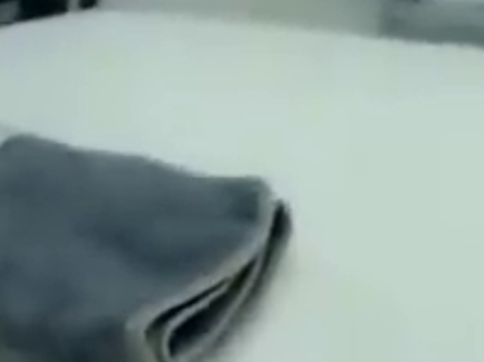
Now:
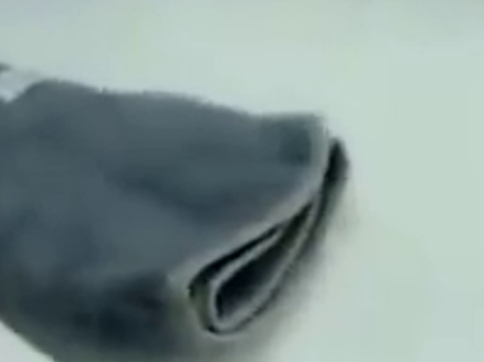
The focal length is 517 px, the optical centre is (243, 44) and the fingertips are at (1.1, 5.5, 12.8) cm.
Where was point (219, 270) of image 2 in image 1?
[173, 317]
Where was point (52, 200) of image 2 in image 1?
[28, 252]
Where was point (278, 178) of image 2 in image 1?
[231, 234]
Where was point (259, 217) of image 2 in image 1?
[210, 270]
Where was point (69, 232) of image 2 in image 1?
[44, 282]
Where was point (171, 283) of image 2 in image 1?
[130, 328]
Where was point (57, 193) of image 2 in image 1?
[32, 245]
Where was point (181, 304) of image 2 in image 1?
[138, 346]
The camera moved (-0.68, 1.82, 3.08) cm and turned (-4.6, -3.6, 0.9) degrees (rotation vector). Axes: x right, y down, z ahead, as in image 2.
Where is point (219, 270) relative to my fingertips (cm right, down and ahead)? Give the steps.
In image 1: (173, 317)
Lens distortion: too large to triangulate
Estimated depth ≈ 17.4 cm
Right of the camera ≈ -0.9 cm
Down from the camera ≈ 8.2 cm
From the fingertips = (right, down, depth) − fingertips = (-0.9, 8.2, 17.4) − (1.1, 5.5, 12.8) = (-2.0, 2.7, 4.6) cm
Between the fingers? no
